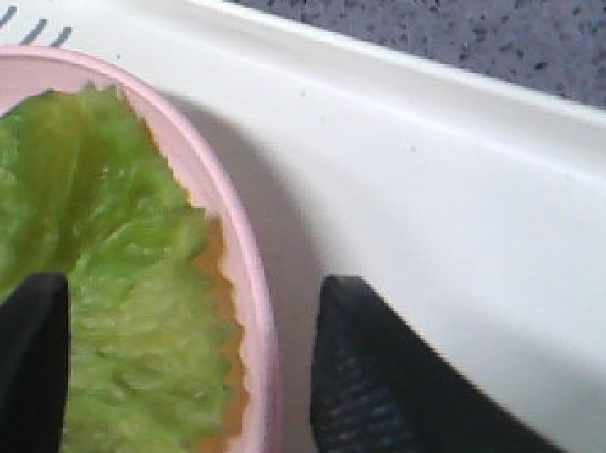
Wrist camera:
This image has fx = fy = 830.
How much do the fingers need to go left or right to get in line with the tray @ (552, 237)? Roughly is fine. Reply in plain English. The left/right gap between the gripper fingers and the tray @ (552, 237) measures 0.07 m to the right.
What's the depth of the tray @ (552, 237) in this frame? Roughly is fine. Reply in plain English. The tray @ (552, 237) is at a depth of 0.15 m.
